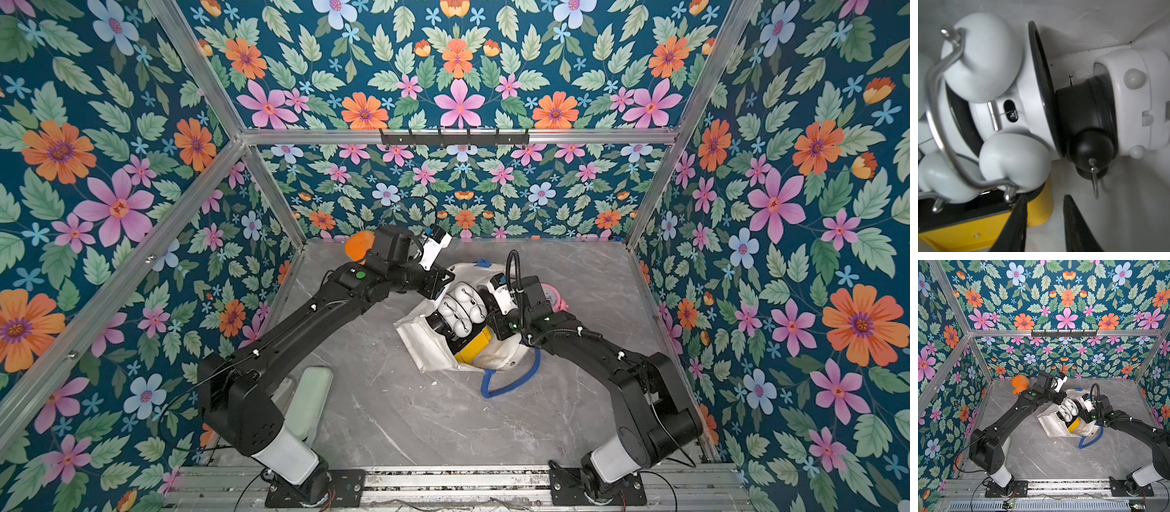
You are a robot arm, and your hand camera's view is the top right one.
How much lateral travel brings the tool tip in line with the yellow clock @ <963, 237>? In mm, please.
Left by 71 mm.
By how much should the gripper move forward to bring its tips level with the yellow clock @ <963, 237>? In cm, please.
About 0.8 cm.
